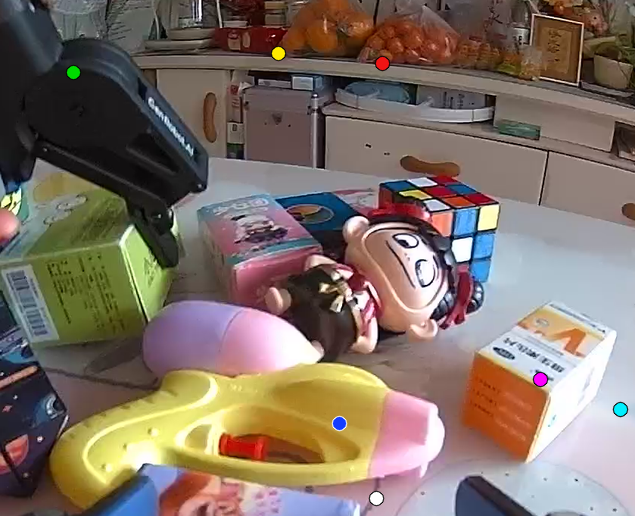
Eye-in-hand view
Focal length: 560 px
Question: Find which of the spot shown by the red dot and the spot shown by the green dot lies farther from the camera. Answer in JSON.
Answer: {"answer": "spot shown by the red dot"}

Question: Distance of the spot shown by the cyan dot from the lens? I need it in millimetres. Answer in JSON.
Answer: {"answer_mm": 218}

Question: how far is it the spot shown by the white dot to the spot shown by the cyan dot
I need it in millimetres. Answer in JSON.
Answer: {"answer_mm": 123}

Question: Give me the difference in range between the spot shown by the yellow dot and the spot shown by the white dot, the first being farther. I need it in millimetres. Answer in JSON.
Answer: {"answer_mm": 1150}

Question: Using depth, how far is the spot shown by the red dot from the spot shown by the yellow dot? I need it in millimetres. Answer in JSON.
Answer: {"answer_mm": 259}

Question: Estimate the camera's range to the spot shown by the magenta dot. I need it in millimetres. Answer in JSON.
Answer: {"answer_mm": 182}

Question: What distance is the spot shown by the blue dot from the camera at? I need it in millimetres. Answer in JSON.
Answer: {"answer_mm": 174}

